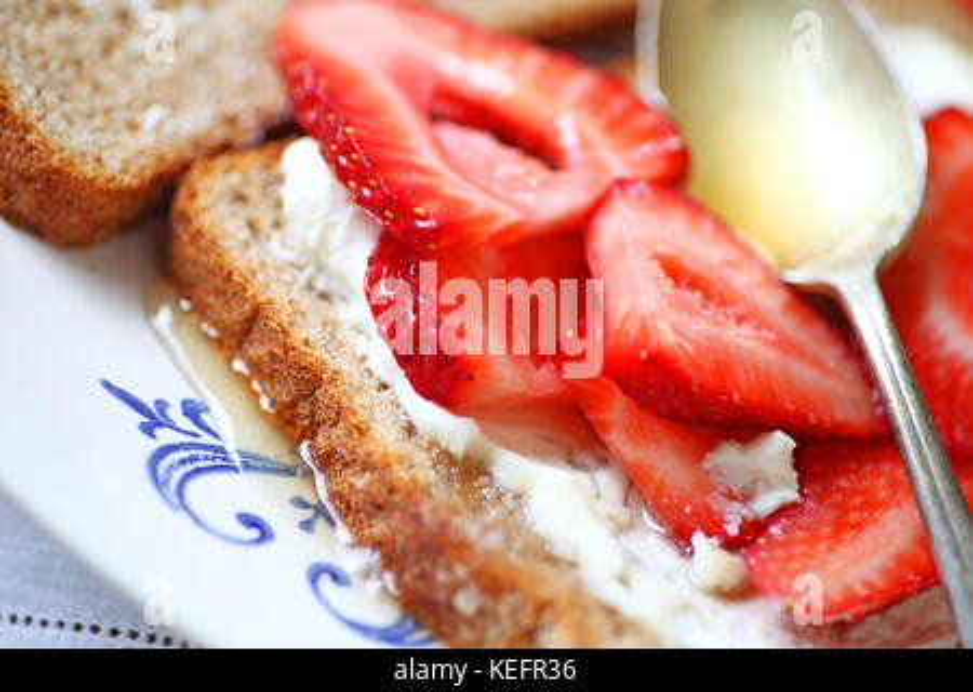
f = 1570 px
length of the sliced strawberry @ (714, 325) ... 1.7 inches.
